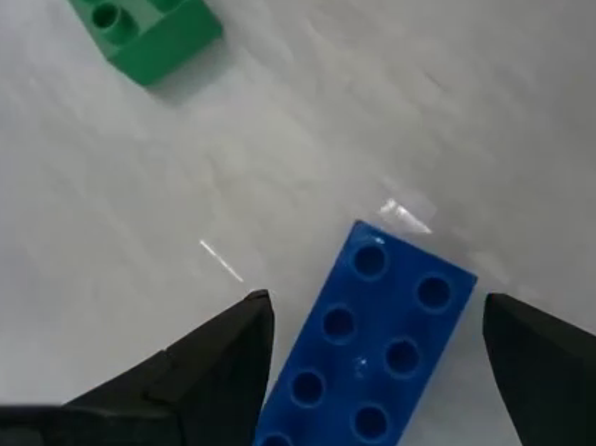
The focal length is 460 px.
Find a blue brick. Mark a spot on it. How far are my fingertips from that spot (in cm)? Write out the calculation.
Where the fingertips would meet: pixel (382, 311), depth ≈ 11.0 cm
Blue brick: pixel (364, 355), depth ≈ 10.8 cm
Ahead = object depth − fingertip depth = 10.8 − 11.0 = -0.2 cm
Right of the fingertips ≈ -0.4 cm
Down from the fingertips ≈ 1.0 cm
Straight-line distance = √(ahead² + right² + down²) = √((-0.2)² + (-0.4)² + 1.0²) = 1.1 cm
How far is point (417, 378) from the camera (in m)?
0.106
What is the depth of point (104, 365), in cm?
13.7
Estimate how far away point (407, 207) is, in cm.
13.0
